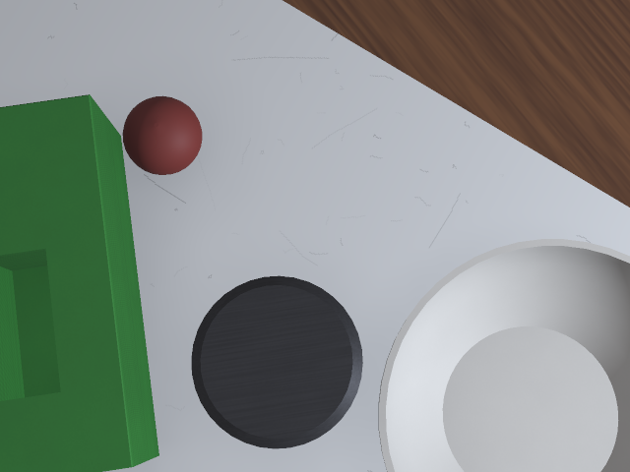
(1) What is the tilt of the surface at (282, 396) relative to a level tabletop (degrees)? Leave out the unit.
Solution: 0
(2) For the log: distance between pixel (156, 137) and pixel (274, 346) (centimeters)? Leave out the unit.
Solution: 14.7
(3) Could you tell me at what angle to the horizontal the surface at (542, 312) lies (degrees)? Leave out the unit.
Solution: 39
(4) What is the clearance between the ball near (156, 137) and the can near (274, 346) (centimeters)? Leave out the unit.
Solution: 7.9
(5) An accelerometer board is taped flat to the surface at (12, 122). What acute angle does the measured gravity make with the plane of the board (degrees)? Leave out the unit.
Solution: 90
